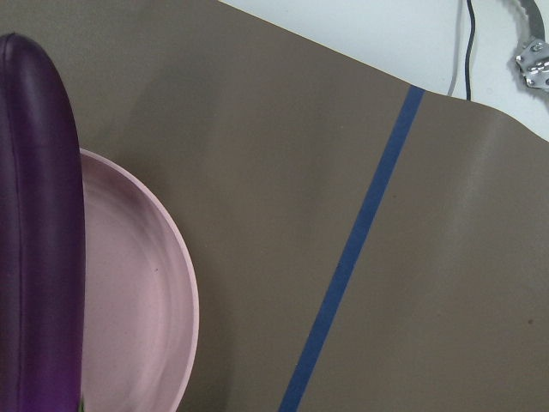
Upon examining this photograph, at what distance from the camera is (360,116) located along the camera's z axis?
0.263 metres

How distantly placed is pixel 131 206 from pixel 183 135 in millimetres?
57

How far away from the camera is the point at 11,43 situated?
0.183m

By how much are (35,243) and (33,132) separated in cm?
5.1

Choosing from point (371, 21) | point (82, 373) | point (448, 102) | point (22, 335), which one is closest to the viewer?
point (22, 335)

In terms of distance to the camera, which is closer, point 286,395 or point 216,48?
point 286,395

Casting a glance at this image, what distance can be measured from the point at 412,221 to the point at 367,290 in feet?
0.173

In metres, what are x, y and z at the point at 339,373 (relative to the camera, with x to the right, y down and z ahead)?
(0.039, 0.100, 0.239)

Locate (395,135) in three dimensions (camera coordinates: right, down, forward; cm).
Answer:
(7.9, -4.8, 26.2)

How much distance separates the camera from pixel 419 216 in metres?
0.254

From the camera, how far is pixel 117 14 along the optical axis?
270mm

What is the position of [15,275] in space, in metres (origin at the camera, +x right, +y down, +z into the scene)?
(-0.120, 0.031, 0.184)

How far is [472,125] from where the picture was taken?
0.863 ft

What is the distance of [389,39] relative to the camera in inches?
14.86

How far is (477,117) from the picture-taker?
0.263m

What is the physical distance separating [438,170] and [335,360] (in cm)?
13.7

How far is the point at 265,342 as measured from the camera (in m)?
0.241

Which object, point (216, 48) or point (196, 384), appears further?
point (216, 48)

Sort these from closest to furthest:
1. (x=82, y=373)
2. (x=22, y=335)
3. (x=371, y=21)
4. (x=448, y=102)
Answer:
(x=22, y=335) < (x=82, y=373) < (x=448, y=102) < (x=371, y=21)

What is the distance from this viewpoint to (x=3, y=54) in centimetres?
18.1

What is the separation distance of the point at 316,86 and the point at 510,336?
20.0 centimetres

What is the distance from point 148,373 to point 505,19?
438 mm

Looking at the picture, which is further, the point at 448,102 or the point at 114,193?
the point at 448,102
